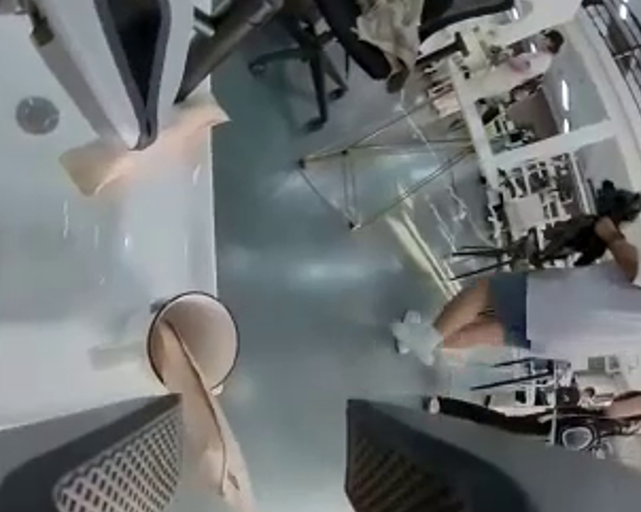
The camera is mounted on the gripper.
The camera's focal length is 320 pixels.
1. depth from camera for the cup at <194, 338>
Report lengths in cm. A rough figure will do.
around 24 centimeters
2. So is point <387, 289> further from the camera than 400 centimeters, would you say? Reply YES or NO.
NO
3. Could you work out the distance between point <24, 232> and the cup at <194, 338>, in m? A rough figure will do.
around 0.18 meters
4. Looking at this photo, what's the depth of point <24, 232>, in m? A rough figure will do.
around 0.20 meters
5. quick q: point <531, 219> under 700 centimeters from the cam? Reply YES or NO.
YES
